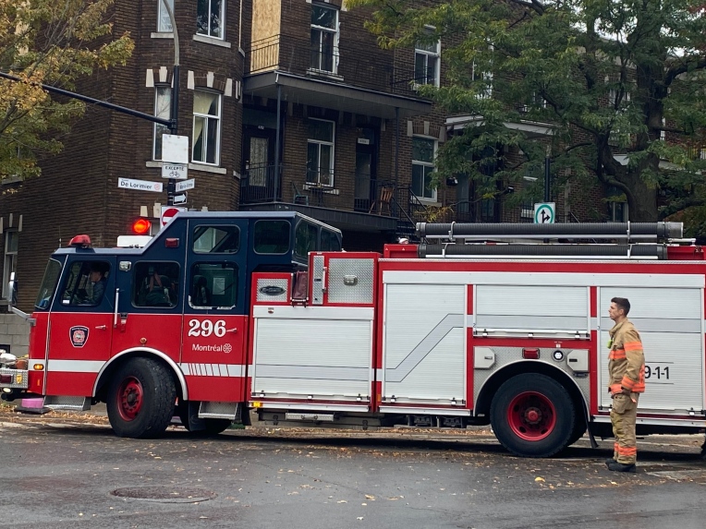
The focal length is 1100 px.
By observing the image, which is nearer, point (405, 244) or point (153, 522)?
point (153, 522)

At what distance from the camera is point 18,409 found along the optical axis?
576 inches

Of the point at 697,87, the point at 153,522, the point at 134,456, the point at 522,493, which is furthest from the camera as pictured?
the point at 697,87

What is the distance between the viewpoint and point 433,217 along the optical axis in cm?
2967

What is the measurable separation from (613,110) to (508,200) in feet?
12.1

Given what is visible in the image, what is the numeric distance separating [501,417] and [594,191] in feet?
76.9

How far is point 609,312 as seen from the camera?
12.1m

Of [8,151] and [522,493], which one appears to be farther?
[8,151]

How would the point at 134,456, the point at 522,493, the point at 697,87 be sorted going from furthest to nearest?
the point at 697,87
the point at 134,456
the point at 522,493

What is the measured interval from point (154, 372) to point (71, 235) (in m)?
14.5

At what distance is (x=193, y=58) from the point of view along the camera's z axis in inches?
1043

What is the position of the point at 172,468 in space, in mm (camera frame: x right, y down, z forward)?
(-1756, 1985, 10695)

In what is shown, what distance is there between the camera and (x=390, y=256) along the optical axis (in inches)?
517

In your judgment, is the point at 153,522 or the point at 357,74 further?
the point at 357,74

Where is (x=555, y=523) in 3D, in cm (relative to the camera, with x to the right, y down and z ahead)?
(151, 193, 820)

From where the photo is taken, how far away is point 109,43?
26125 mm

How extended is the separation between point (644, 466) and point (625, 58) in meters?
14.7

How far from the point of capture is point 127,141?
26.3 metres

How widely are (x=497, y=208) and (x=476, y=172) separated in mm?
5380

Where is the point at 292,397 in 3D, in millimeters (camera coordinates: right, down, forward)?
(-728, 1601, 13242)

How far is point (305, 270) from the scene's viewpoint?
45.2 feet

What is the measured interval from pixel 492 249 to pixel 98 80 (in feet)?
55.1

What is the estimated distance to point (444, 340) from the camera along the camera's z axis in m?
12.8
